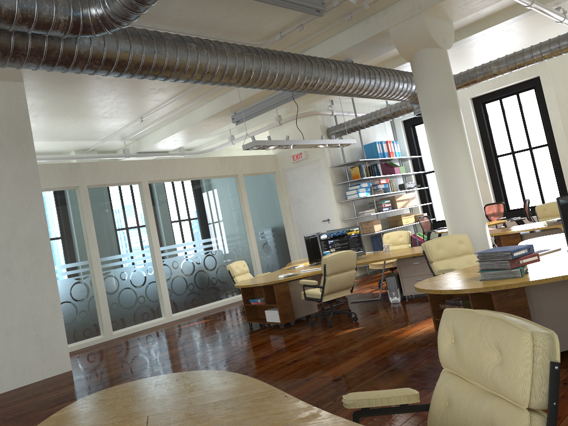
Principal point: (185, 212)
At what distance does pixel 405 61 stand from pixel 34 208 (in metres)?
7.74

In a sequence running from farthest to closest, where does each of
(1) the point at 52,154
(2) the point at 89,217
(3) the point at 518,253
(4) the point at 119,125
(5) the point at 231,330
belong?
(1) the point at 52,154 > (4) the point at 119,125 > (2) the point at 89,217 > (5) the point at 231,330 > (3) the point at 518,253

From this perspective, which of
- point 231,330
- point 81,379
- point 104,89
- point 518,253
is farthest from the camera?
point 104,89

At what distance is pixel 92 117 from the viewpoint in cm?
1007

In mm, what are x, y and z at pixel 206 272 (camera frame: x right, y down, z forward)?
(479, 1369, 11290)

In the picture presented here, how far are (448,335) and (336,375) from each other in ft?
9.39

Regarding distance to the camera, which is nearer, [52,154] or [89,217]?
[89,217]

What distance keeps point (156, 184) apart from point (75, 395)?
227 inches

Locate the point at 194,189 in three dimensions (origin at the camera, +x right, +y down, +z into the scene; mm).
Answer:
(203, -551, 11493)

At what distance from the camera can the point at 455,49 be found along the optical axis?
10.1 m

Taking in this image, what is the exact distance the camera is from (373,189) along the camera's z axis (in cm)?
1250

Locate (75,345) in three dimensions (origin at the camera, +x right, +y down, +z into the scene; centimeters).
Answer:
(-203, 243, 903)

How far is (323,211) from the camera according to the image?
12.4m

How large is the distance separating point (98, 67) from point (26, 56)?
73cm

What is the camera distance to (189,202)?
37.2 feet

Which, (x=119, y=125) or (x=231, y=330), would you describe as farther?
(x=119, y=125)

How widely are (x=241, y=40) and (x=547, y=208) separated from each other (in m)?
7.12

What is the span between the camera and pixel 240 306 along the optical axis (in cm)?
1068

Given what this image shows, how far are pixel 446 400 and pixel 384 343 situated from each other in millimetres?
3769

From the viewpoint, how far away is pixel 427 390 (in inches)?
155

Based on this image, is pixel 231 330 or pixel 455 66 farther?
pixel 455 66

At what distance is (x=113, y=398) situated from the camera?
2.70 meters

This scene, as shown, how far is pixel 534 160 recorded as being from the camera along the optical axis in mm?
12209
